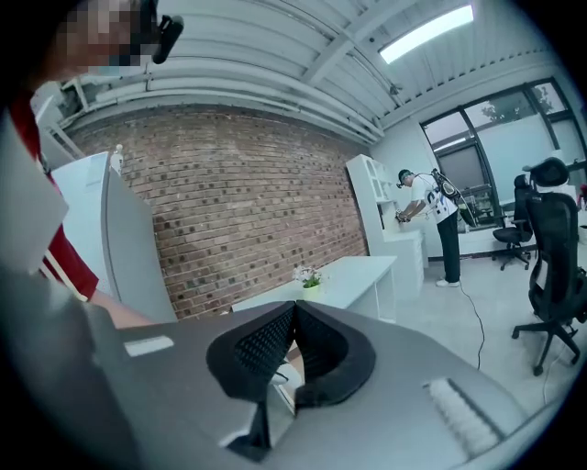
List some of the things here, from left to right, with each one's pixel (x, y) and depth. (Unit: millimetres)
- potted white flower: [310, 278]; 720 mm
- tall white cabinet: [372, 182]; 1561 mm
- white shelf cabinet: [377, 177]; 1656 mm

